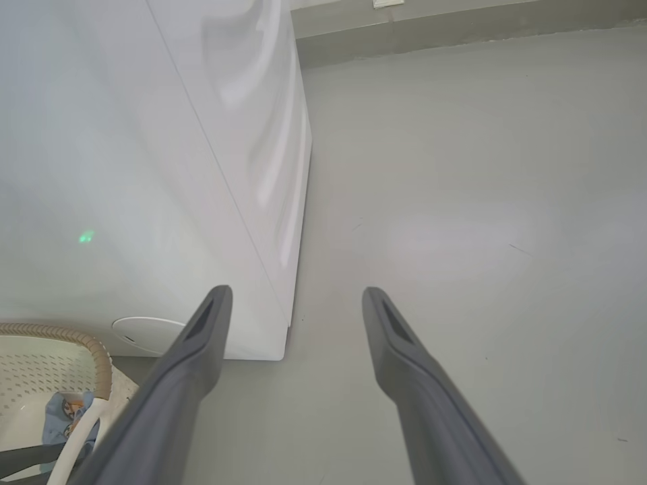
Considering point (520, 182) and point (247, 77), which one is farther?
point (520, 182)

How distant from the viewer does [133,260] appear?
0.214 m

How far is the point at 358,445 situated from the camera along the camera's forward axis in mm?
316

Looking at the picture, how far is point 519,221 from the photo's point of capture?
1.583 feet

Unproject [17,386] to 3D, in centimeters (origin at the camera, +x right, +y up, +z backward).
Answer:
(-38.4, -18.0, -35.5)

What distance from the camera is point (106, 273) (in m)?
0.227

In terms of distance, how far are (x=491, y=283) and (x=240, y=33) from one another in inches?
15.01

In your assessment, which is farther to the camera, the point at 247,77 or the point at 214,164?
the point at 247,77

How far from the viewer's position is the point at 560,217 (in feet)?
1.569

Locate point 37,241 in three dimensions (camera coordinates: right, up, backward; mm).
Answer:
(-193, 2, -201)

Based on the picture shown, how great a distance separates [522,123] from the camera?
0.629 meters

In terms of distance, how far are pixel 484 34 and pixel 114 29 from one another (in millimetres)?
948

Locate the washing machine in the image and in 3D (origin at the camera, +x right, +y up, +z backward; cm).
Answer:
(125, 169), at (-9.9, 3.7, -15.8)

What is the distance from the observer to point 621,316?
1.229 ft

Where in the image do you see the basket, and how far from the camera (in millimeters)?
(24, 331), 284 millimeters

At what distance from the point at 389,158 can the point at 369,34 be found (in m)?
0.436

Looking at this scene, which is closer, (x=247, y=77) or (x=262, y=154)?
(x=247, y=77)

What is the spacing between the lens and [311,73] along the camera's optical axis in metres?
0.911

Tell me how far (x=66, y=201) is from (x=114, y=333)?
0.623ft

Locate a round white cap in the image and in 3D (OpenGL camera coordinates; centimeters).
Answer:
(145, 333), at (-17.8, -9.1, -30.8)
